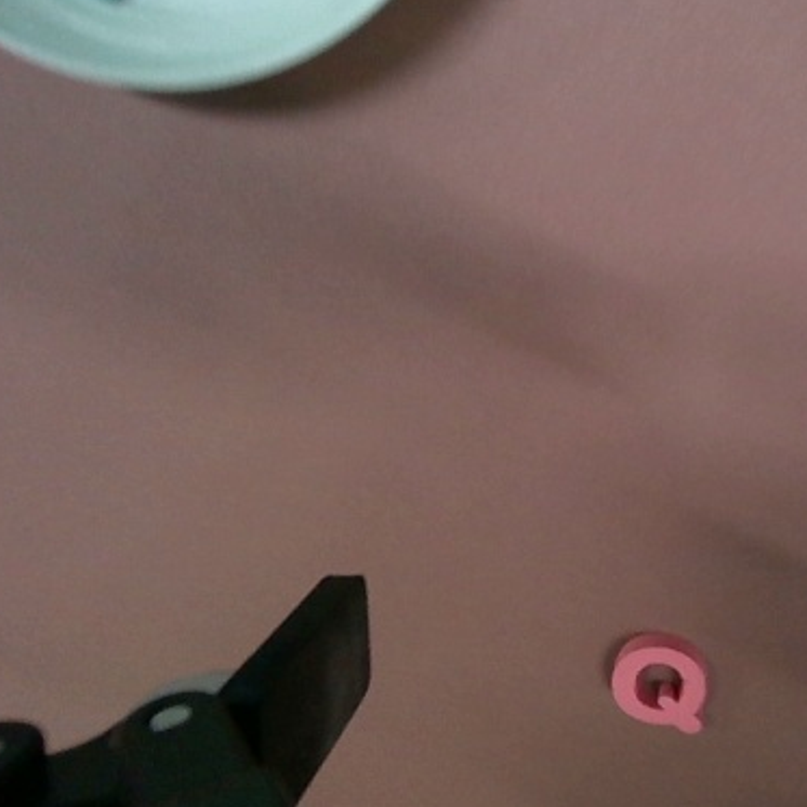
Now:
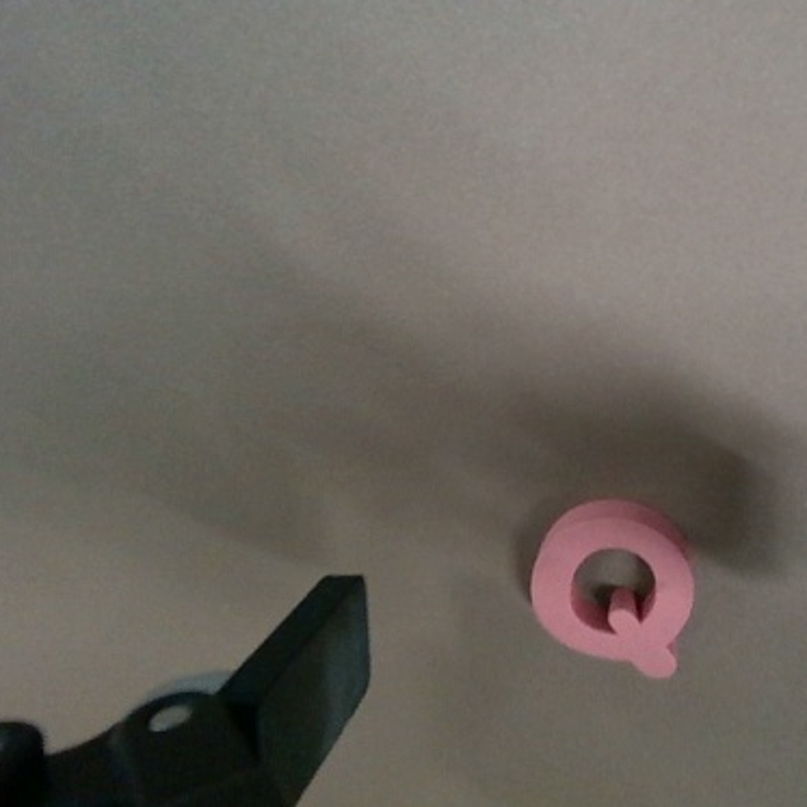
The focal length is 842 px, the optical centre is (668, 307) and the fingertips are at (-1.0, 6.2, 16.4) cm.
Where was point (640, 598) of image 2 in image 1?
[676, 688]
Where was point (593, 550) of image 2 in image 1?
[644, 665]
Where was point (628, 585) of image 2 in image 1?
[669, 680]
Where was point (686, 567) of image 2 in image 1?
[701, 671]
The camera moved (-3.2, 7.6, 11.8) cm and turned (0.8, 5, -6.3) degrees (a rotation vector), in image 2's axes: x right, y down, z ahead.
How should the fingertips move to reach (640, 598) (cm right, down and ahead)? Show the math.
Match in image 1: (676, 688)
Lens distortion: small
With the camera's turn undone = (676, 688) rotated by (-0.8, -5, 6.3) degrees = (559, 699)
Disparity in y = 699 − 598 = 101 px
Pixels from centre = 699 − 307 = 392 px
Depth = (focal length × move down − pixels from centre × move ahead) / disparity = (842 × 7.6 − 392 × 11.8) / 101 = (6399.2 − 4625.6) / 101 = 1773.6 / 101 = 17.6 cm
Right of the camera = (x − centre x) × depth / focal length = (640 − 668) × 17.6 / 842 = -0.6 cm
Down from the camera = (y − centre y) × depth / focal length = (598 − 307) × 17.6 / 842 = 6.1 cm
From the fingertips = (right, down, depth) − fingertips = (-0.6, 6.1, 17.6) − (-1.0, 6.2, 16.4) = (0.4, -0.1, 1.2) cm
Between the fingers? maybe
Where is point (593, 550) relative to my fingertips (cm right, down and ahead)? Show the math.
Match in image 1: (644, 665)
Lens distortion: small
With the camera's turn undone = (644, 665) rotated by (-0.8, -5, 6.3) degrees = (529, 673)
Disparity in y = 673 − 550 = 123 px
Pixels from centre = 673 − 307 = 366 px
Depth = (focal length × move down − pixels from centre × move ahead) / disparity = (842 × 7.6 − 366 × 11.8) / 123 = (6399.2 − 4318.8) / 123 = 2080.4 / 123 = 16.9 cm
Right of the camera = (x − centre x) × depth / focal length = (593 − 668) × 16.9 / 842 = -1.5 cm
Down from the camera = (y − centre y) × depth / focal length = (550 − 307) × 16.9 / 842 = 4.9 cm
From the fingertips = (right, down, depth) − fingertips = (-1.5, 4.9, 16.9) − (-1.0, 6.2, 16.4) = (-0.5, -1.3, 0.5) cm
Between the fingers? maybe
